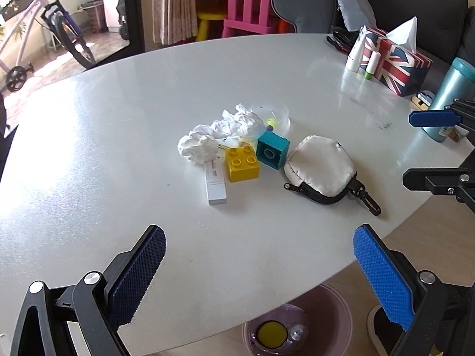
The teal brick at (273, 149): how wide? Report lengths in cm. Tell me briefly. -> The teal brick at (273, 149) is roughly 3.6 cm across.
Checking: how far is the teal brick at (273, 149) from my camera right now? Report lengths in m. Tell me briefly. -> The teal brick at (273, 149) is at a depth of 0.251 m.
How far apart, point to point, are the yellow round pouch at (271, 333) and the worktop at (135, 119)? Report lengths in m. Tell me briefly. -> The distance from the yellow round pouch at (271, 333) to the worktop at (135, 119) is 0.556 m.
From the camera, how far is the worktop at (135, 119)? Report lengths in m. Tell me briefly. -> The worktop at (135, 119) is at a depth of 0.299 m.
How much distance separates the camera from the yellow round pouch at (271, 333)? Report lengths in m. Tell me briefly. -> Looking through the camera, the yellow round pouch at (271, 333) is about 0.472 m away.
